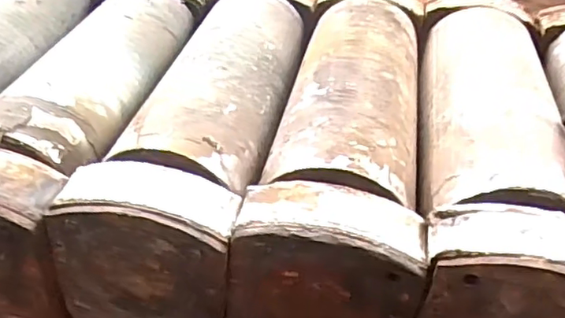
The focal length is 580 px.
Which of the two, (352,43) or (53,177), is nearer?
(53,177)

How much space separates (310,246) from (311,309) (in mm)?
61

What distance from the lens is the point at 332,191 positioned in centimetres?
50.0

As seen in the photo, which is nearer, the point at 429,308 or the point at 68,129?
the point at 429,308

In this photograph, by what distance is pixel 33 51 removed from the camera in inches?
30.67

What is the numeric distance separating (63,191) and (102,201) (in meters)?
0.05

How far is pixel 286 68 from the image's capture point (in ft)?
2.48

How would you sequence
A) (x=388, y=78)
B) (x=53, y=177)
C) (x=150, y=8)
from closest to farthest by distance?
1. (x=53, y=177)
2. (x=388, y=78)
3. (x=150, y=8)

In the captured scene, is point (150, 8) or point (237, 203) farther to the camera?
point (150, 8)

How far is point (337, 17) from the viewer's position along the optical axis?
0.83m

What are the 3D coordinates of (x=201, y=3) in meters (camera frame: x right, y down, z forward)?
(-0.127, -0.244, 0.909)

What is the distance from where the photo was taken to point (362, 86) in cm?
63.2

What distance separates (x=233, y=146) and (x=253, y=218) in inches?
4.23

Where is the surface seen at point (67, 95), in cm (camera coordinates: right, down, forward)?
(-22.9, -6.8, 60.9)

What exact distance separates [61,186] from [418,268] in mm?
318

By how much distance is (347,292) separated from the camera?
46.8 centimetres

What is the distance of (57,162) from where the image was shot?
545 millimetres

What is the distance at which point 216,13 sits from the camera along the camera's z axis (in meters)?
0.84

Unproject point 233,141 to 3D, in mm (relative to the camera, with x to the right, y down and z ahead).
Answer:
(-49, -18, 576)

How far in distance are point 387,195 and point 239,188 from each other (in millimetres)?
138

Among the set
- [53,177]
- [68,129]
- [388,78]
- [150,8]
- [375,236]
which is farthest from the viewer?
[150,8]

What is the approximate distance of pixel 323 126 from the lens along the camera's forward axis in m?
0.57

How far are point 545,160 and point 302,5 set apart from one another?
0.47 metres
